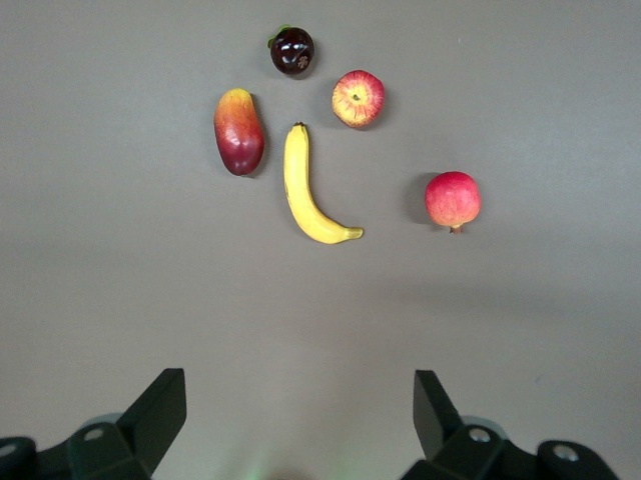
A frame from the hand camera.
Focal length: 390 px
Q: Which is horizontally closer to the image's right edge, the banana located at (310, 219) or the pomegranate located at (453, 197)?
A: the pomegranate
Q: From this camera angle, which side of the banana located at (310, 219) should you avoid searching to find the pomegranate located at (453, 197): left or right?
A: left
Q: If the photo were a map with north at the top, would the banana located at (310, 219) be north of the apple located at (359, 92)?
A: no
